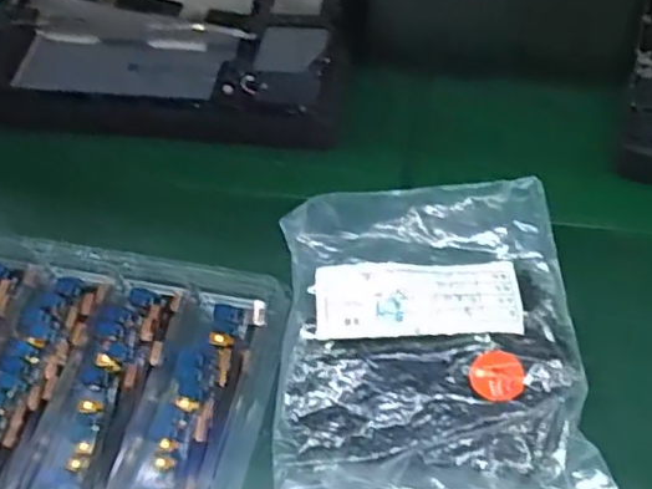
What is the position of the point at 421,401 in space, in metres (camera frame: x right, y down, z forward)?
(0.044, 0.072, 0.316)

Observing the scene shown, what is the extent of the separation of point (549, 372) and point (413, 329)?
2.62 inches

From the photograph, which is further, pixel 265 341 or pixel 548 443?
pixel 265 341

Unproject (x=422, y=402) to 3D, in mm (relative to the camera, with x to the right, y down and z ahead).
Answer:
(44, 72, 316)

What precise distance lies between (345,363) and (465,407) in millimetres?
59

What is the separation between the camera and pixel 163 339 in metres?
0.350

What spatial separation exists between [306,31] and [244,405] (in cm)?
24.6

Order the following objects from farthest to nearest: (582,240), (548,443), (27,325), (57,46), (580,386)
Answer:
(57,46), (582,240), (27,325), (580,386), (548,443)

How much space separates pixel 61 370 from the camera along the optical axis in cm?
34.3

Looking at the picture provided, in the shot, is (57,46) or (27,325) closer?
(27,325)

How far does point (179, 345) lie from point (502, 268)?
16.3cm

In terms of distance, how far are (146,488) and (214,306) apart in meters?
0.095

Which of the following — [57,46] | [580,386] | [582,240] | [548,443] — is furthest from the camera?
[57,46]

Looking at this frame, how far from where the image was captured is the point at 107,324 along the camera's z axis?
1.171ft

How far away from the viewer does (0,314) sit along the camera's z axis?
1.198 ft

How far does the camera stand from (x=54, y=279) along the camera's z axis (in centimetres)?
37.5

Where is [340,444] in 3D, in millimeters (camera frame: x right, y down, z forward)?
(7, 91, 311)

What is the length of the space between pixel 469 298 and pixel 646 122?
15.0 centimetres

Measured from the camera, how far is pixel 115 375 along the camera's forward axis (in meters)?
0.340

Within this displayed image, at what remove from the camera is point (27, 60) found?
1.553 feet

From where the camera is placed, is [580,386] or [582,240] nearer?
[580,386]

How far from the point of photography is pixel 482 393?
317 millimetres

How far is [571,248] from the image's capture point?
0.398 metres
